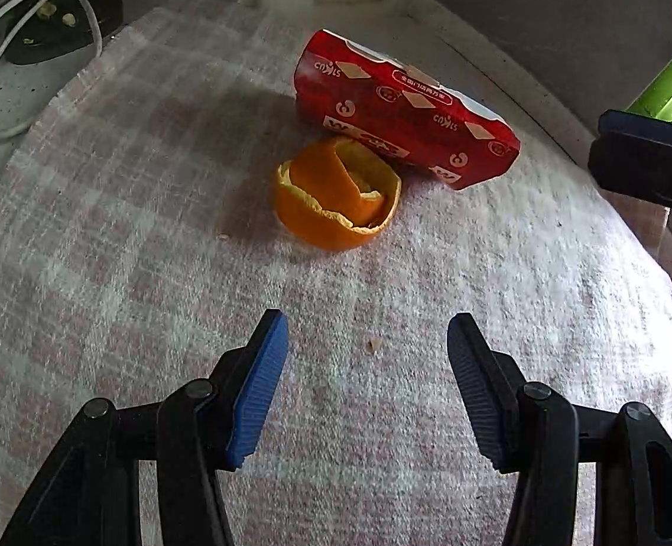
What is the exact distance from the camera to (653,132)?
7.2 centimetres

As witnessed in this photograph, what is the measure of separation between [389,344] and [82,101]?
25.3 centimetres

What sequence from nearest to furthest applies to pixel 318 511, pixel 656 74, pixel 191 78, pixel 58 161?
pixel 318 511 → pixel 58 161 → pixel 191 78 → pixel 656 74

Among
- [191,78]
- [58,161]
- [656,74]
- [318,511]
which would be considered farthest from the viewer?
[656,74]

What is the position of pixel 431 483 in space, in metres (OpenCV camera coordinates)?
(0.047, 0.112, 0.163)

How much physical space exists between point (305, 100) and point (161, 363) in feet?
0.502

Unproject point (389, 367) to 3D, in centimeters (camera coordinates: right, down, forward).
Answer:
(2.7, 5.0, 18.8)

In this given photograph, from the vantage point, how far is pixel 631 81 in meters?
0.293

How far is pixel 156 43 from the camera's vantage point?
0.754 feet

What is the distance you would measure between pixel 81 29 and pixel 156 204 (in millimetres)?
220

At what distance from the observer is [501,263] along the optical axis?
25.0 cm

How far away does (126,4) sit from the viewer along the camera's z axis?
249 mm

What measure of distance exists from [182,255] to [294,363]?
78 millimetres

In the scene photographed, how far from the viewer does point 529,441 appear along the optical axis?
63 millimetres

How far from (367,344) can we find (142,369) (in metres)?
0.114

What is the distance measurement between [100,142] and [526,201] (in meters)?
0.344

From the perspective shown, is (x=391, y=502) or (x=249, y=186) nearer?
(x=391, y=502)

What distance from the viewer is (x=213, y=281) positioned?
177 millimetres

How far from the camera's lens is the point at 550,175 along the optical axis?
33.8 cm

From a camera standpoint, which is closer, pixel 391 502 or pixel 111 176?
pixel 391 502

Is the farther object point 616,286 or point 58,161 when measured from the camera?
point 616,286

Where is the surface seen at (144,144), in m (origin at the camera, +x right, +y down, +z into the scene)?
(-0.120, -0.075, 0.193)

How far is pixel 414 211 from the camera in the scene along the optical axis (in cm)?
24.3
